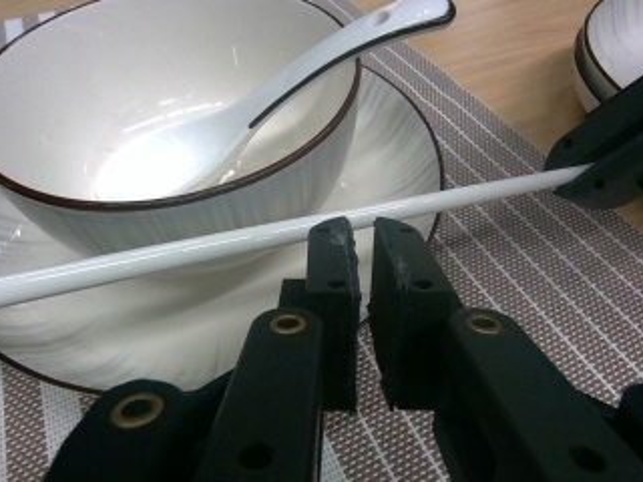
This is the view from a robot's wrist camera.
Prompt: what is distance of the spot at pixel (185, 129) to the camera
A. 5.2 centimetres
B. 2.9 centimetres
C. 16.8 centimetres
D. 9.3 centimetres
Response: C

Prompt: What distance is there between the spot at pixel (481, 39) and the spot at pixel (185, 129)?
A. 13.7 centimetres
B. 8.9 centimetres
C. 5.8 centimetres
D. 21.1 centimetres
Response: D

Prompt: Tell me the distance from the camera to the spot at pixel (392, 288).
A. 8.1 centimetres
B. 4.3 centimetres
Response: A

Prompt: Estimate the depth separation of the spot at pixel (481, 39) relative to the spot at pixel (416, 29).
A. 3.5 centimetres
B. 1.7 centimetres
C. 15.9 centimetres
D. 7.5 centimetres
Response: C

